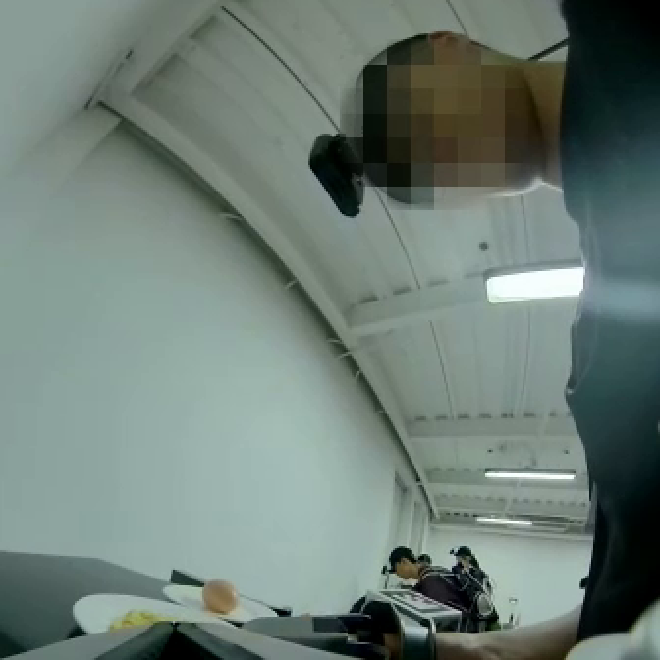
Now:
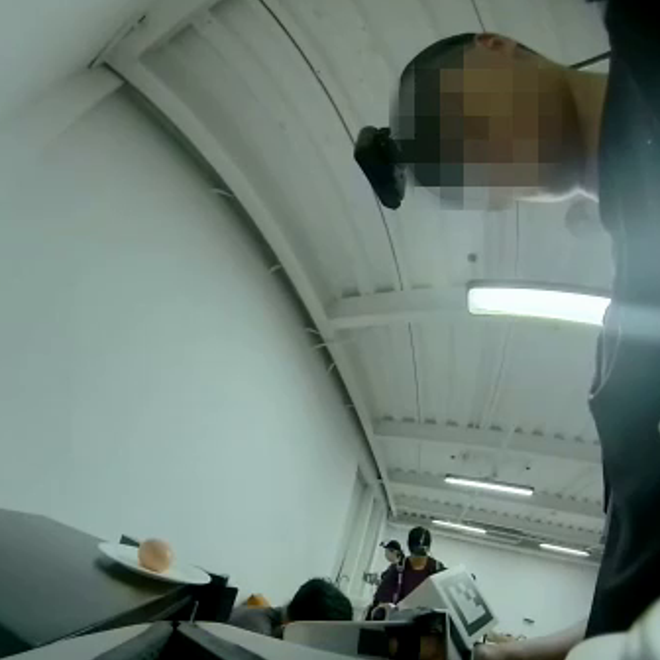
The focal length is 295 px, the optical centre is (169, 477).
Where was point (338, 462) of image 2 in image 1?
[374, 469]
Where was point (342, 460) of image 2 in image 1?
[378, 467]
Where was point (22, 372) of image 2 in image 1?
[59, 414]
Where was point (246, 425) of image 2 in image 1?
[280, 444]
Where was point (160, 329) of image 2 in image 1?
[187, 358]
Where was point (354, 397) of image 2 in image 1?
[383, 402]
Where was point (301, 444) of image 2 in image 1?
[336, 457]
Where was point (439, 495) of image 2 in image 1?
[480, 491]
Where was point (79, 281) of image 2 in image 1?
[105, 321]
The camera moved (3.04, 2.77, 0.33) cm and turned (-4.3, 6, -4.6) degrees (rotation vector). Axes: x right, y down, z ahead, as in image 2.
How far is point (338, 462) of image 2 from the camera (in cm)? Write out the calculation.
Match in image 1: (374, 469)
Lens distortion: too large to triangulate
Depth by eye ~ 260.2 cm
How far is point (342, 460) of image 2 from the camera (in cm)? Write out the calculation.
Match in image 1: (378, 467)
Lens distortion: too large to triangulate
Depth by eye ~ 268.6 cm
